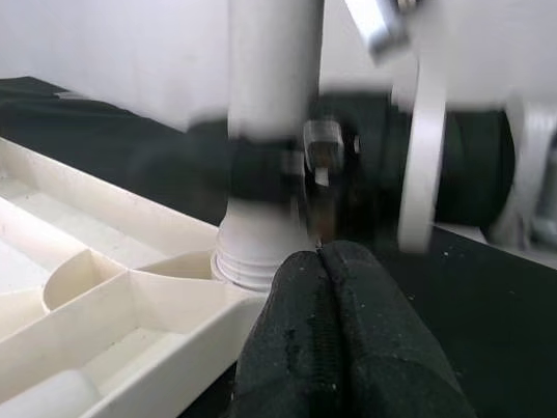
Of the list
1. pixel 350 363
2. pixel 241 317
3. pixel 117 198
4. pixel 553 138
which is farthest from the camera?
pixel 117 198

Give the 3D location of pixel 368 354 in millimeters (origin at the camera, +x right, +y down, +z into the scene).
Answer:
(13, 21, 59)

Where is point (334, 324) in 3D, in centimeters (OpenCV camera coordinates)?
(0.9, 1.8, 6.6)

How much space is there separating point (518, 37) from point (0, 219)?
15.72 inches

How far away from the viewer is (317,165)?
0.143 m

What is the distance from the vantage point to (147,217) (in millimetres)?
302

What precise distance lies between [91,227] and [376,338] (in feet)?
1.041

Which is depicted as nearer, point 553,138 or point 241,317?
point 553,138

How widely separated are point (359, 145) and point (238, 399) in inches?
4.10

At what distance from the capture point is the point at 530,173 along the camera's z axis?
0.135 m

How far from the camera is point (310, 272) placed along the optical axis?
78 millimetres

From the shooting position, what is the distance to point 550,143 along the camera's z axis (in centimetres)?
13.0

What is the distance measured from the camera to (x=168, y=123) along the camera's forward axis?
638 millimetres

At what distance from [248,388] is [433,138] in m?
0.096

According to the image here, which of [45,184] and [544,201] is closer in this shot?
[544,201]

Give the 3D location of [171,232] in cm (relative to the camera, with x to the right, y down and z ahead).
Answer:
(-7.2, 1.6, 28.8)

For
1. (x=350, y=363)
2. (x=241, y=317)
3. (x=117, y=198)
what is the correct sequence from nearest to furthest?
(x=350, y=363)
(x=241, y=317)
(x=117, y=198)

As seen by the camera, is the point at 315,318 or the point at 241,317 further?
the point at 241,317

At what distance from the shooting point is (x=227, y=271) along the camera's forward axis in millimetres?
202

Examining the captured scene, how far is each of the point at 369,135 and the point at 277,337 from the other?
100mm

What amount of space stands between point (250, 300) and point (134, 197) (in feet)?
0.499

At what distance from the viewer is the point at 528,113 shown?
131 millimetres

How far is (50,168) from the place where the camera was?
14.27 inches
